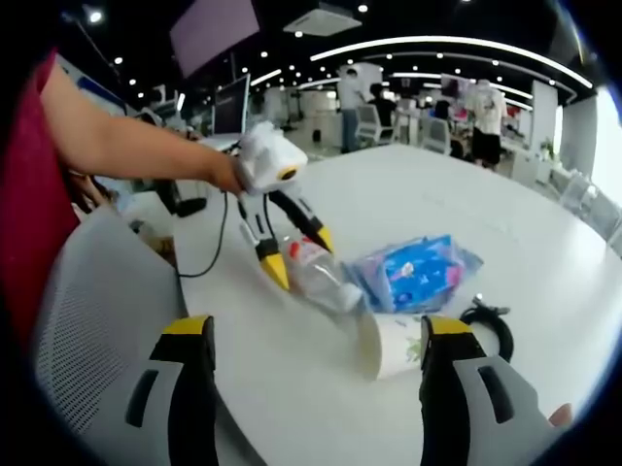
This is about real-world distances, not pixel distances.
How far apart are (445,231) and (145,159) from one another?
0.529 meters

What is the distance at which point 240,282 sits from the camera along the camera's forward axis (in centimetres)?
29.6

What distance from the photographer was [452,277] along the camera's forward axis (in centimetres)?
23.6

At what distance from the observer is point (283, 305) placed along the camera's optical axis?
259 millimetres

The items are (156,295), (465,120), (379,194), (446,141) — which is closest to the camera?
(156,295)

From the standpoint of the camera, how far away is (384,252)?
29.3 centimetres

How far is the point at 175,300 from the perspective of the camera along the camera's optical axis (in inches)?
10.25

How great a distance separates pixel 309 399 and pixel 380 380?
75 mm

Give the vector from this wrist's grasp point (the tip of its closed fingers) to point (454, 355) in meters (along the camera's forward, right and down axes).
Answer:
(-0.069, 0.046, -0.003)

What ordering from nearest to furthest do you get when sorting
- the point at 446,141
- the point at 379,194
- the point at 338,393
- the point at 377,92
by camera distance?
the point at 338,393 < the point at 379,194 < the point at 446,141 < the point at 377,92

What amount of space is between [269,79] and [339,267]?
227.46 inches

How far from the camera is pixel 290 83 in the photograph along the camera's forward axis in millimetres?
4349

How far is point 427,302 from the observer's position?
0.718ft

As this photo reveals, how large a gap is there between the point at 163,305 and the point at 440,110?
3069mm

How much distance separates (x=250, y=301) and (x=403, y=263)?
21.4cm

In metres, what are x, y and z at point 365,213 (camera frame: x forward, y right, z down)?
(0.442, 0.111, -0.035)

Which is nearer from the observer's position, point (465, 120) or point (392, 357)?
point (392, 357)

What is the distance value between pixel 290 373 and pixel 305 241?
17.4 centimetres

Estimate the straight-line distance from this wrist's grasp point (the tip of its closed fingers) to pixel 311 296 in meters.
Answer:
0.136

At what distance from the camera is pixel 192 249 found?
0.374 m

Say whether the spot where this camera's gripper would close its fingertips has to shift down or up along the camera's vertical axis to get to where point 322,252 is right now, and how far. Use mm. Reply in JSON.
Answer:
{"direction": "up", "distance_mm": 25}

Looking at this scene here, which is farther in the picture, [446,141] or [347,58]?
[347,58]

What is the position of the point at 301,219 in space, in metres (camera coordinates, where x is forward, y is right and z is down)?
(0.296, -0.019, -0.013)

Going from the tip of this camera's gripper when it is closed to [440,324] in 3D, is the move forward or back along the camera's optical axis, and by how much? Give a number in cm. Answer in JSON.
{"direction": "back", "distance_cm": 4.2}

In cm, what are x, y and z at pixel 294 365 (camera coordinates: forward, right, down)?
(18.7, -2.2, 14.8)

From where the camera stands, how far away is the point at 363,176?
25.00 inches

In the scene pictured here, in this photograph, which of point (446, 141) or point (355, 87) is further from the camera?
point (355, 87)
